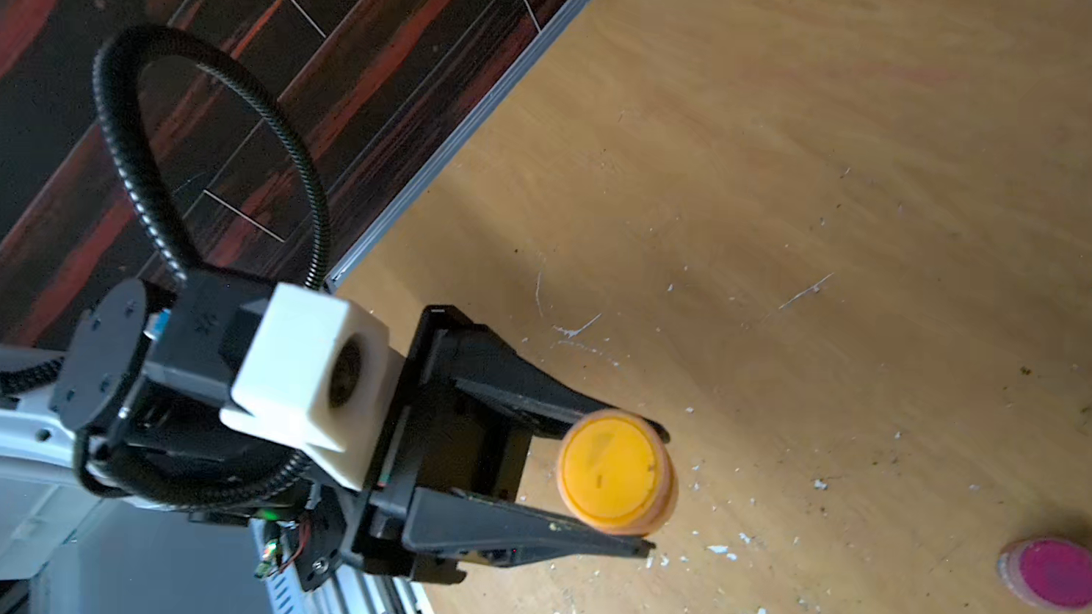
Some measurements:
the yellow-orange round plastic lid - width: 1 inch
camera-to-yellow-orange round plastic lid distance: 6 inches
